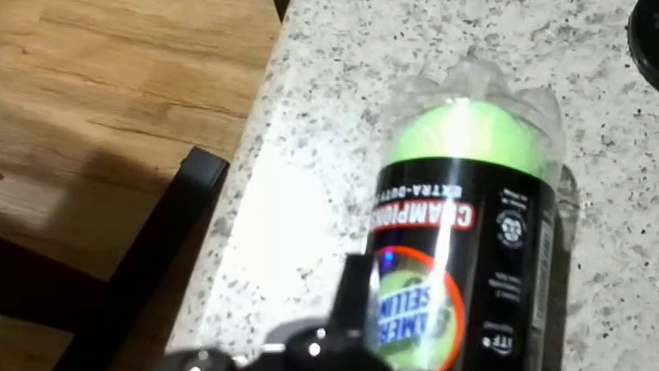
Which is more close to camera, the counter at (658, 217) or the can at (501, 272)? the can
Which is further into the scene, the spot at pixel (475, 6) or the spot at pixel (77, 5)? the spot at pixel (77, 5)
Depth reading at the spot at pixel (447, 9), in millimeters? approximately 344 millimetres
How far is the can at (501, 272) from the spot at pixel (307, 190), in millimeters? approximately 123 millimetres
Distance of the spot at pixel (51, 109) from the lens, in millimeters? approximately 1351 millimetres
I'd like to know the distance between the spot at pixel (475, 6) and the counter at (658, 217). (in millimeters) approximately 143 millimetres
